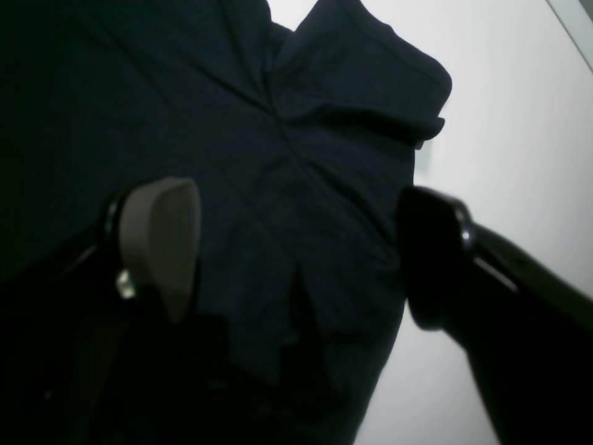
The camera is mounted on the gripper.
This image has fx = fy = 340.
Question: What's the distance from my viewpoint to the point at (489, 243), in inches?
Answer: 2.7 inches.

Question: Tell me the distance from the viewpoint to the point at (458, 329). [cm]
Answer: 7.4 centimetres.

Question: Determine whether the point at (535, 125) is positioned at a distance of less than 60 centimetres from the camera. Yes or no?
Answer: Yes.

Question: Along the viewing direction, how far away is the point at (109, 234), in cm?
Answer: 6.6 centimetres.

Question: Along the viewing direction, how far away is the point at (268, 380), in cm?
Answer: 24.5 centimetres.

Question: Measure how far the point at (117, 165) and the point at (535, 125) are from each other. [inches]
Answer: 15.5 inches.

